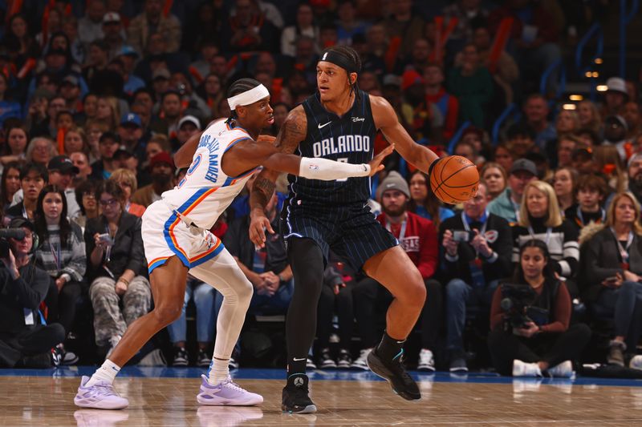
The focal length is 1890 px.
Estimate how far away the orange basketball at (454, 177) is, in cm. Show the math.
Opposite edges: (429, 179), (479, 179)
Physical size ≈ 29.3 cm
Apparent size = 479 - 429 = 50 px
Depth = focal length × physical size / apparent size = 1890 × 29.3 / 50 = 1107.5 cm
